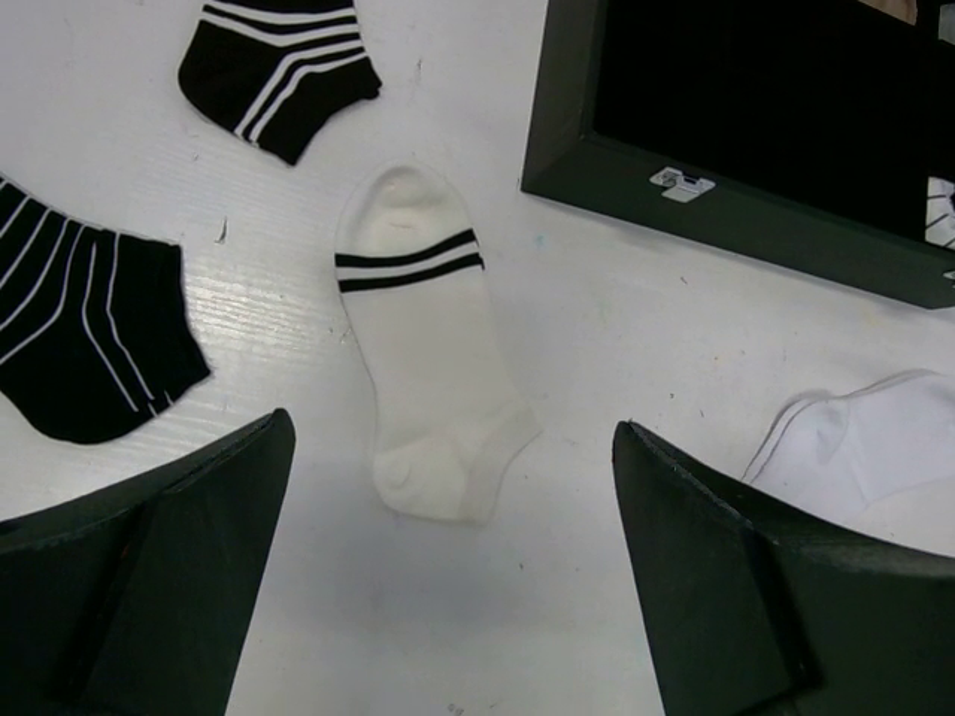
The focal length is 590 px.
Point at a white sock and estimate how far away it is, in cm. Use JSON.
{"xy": [851, 451], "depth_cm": 41.6}
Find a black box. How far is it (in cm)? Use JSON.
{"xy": [811, 108], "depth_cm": 37.0}
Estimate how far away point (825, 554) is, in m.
0.067
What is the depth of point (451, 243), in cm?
32.3
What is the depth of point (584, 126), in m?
0.277
